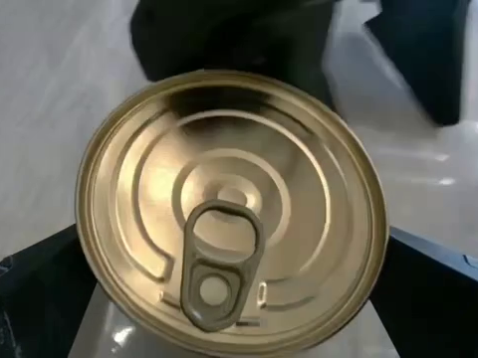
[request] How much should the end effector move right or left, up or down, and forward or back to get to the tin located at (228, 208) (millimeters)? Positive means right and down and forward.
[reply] [-4, -20, -22]
